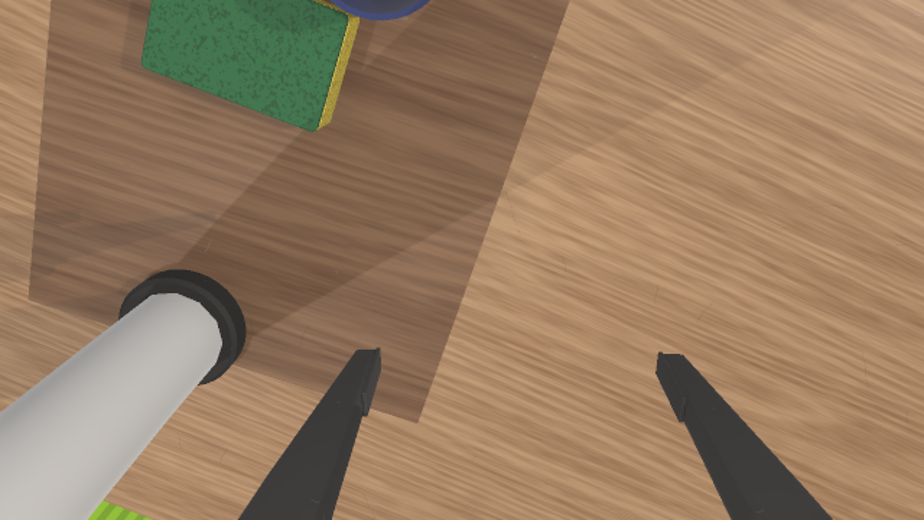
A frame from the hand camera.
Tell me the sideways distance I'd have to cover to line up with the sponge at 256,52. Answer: left 14.6 cm
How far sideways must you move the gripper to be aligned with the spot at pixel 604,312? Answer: right 7.9 cm
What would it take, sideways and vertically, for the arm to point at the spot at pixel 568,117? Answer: right 4.5 cm / up 2.8 cm
